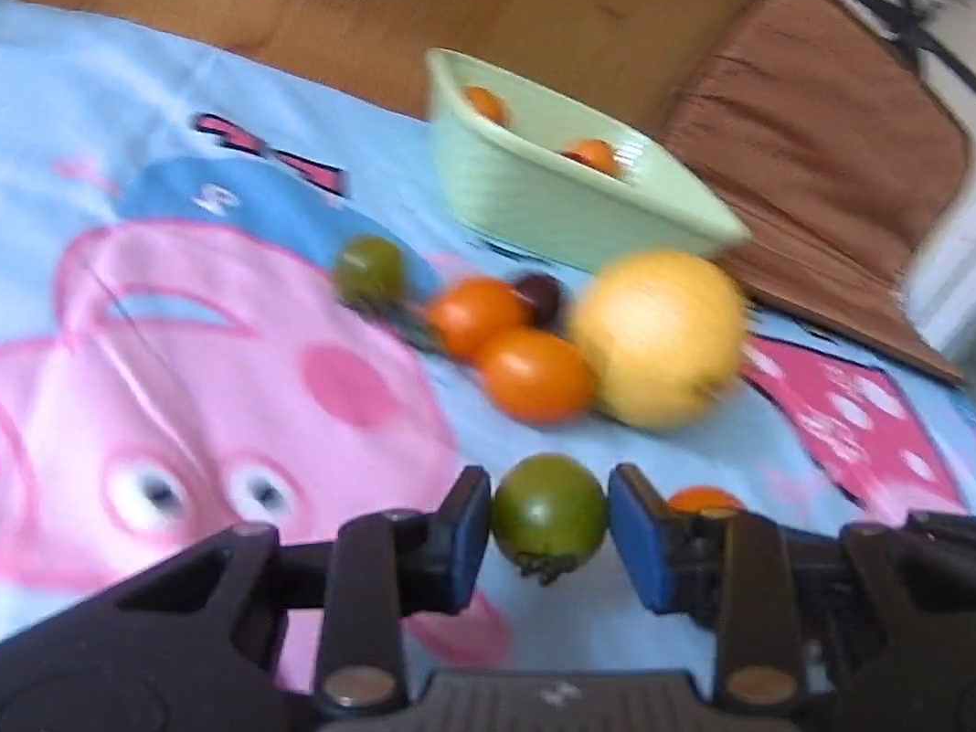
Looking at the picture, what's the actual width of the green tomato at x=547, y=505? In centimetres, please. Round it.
3 cm
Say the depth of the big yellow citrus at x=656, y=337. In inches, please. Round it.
9 in
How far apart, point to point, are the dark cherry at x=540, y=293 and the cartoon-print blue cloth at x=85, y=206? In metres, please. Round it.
0.17 m
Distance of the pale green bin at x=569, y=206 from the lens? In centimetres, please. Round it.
32 cm
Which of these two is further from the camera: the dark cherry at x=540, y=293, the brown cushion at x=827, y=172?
the brown cushion
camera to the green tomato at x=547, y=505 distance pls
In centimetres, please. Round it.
14 cm
